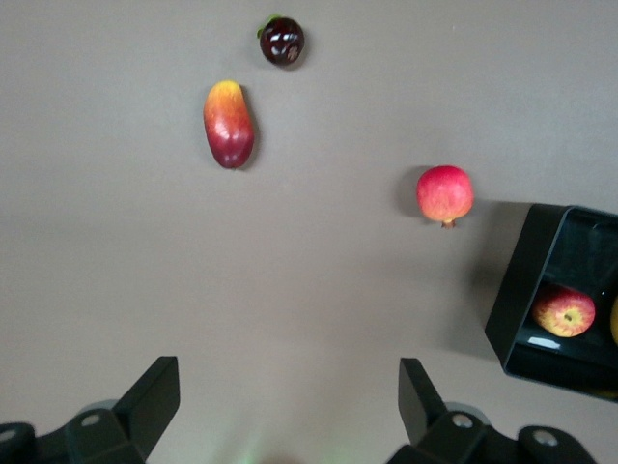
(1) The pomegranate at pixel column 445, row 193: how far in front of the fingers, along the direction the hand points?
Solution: 33.6 cm
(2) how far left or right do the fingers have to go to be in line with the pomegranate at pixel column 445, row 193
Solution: Right: 18.5 cm
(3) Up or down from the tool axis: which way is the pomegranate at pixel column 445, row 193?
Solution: Up
